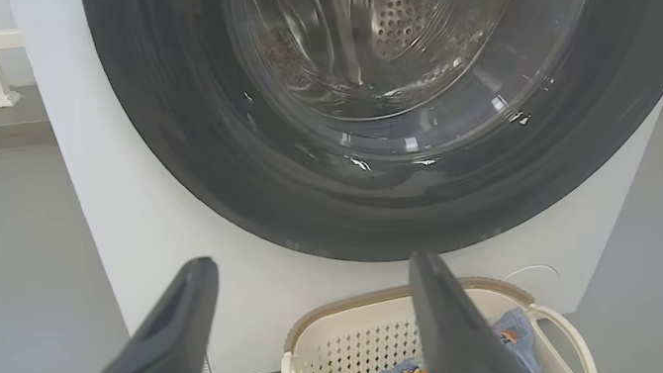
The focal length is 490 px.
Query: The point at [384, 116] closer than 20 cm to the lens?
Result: Nope.
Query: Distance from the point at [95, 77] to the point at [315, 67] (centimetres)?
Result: From the point at [315, 67] to the point at [95, 77] it is 18 cm.
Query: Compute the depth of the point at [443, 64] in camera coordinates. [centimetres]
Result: Seen from the camera, the point at [443, 64] lies at a depth of 47 cm.
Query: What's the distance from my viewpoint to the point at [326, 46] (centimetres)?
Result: The camera is separated from the point at [326, 46] by 43 cm.
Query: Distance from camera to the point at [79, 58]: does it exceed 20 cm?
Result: Yep.
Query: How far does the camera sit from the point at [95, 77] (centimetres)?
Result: The z-distance from the camera to the point at [95, 77] is 36 cm.
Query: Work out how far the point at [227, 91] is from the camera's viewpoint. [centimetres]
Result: The distance between the lens and the point at [227, 91] is 38 cm.
